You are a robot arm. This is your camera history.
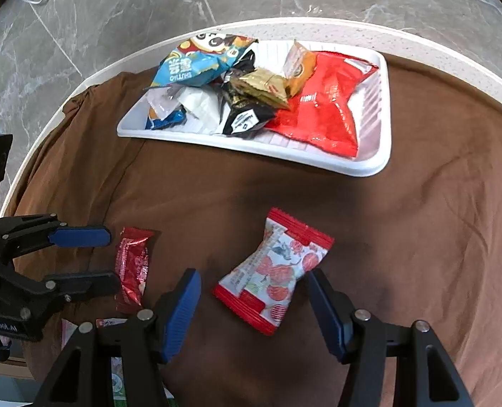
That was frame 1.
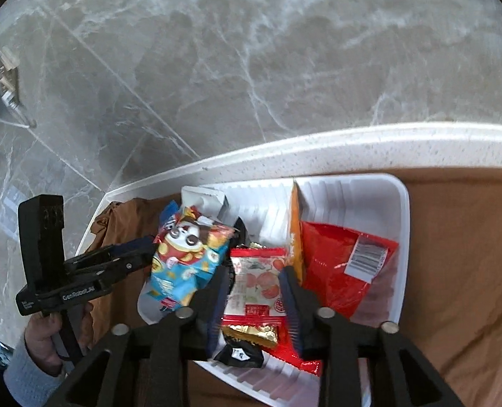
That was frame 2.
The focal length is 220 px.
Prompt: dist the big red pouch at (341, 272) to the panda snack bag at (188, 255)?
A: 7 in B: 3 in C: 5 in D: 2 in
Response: C

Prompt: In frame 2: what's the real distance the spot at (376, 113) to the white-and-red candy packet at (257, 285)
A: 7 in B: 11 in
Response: A

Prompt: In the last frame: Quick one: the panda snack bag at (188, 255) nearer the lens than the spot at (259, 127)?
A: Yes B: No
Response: A

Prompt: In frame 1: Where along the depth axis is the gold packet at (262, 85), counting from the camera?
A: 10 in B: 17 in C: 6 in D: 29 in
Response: C

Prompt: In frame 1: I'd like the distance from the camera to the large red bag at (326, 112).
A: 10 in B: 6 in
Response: B

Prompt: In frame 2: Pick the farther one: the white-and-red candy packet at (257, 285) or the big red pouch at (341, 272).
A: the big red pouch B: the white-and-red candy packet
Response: B

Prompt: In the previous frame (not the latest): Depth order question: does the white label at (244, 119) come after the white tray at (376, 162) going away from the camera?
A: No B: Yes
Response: B

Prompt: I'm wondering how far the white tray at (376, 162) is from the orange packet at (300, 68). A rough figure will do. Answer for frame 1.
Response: 4 in.

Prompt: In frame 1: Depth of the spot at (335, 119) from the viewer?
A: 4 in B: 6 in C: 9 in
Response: B

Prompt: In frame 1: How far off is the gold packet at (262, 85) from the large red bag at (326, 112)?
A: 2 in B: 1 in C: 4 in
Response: A

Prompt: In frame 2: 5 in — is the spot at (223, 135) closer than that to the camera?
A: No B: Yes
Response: A

